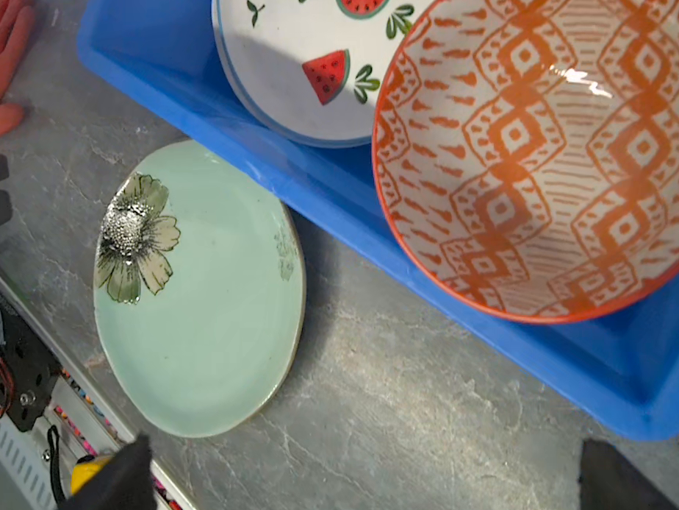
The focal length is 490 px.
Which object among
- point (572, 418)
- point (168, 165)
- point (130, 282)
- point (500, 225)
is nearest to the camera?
point (500, 225)

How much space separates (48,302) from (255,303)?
0.239 meters

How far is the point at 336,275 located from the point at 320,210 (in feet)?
0.378

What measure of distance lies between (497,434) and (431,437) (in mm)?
40

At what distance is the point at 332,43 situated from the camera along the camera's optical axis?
0.299 metres

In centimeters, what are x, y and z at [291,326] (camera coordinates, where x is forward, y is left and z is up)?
(33.9, 3.1, -4.2)

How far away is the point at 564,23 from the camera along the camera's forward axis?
0.586ft

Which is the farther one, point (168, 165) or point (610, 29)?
point (168, 165)

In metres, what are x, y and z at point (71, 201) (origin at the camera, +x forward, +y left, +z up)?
(0.464, 0.243, 0.049)

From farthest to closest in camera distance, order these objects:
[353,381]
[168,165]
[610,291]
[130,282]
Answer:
[130,282], [168,165], [353,381], [610,291]

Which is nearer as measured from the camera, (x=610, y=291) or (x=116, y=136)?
(x=610, y=291)

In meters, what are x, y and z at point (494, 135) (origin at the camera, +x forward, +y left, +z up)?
(0.207, -0.067, 0.049)

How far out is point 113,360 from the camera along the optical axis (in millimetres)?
410

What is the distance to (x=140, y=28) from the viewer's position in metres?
0.322

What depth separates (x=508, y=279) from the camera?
0.589ft

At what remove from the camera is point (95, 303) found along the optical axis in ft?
1.362

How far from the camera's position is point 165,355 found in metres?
0.401

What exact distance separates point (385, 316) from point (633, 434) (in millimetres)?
167

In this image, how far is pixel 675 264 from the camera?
5.41 inches

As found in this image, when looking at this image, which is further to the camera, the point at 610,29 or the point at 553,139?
the point at 553,139

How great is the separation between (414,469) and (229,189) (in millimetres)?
214

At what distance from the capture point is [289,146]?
11.97 inches

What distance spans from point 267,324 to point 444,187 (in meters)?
0.196
